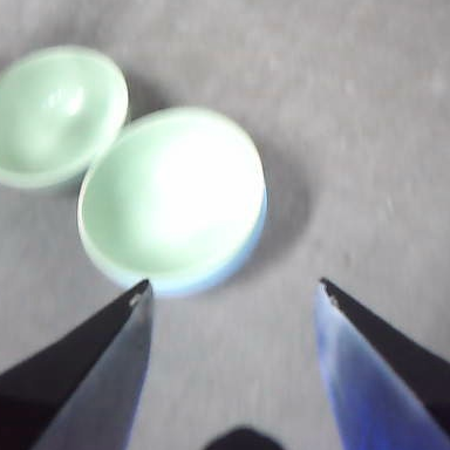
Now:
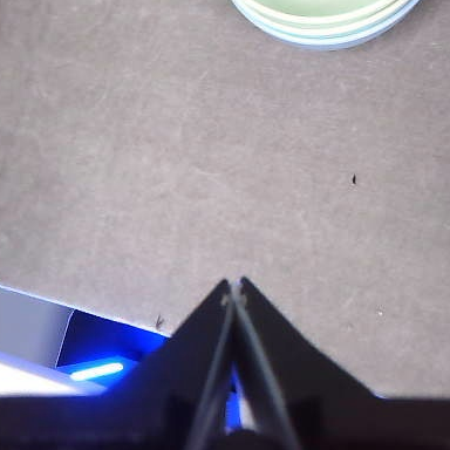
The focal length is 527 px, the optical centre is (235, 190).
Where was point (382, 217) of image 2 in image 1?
out of view
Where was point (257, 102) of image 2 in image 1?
hidden
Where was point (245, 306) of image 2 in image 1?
on the gripper
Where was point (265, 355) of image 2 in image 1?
on the gripper
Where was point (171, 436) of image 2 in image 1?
on the gripper
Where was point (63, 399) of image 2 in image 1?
on the gripper
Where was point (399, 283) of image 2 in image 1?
out of view
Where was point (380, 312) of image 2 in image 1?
out of view
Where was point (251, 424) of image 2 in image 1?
on the gripper
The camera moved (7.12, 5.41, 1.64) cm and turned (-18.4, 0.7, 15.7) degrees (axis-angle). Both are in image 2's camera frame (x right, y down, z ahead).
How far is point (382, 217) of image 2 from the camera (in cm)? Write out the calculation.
In image 1: out of view, so can't triangulate
Estimated depth ≈ 34.0 cm
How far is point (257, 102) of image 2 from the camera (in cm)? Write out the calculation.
In image 1: hidden, so can't triangulate
Estimated depth ≈ 36.6 cm
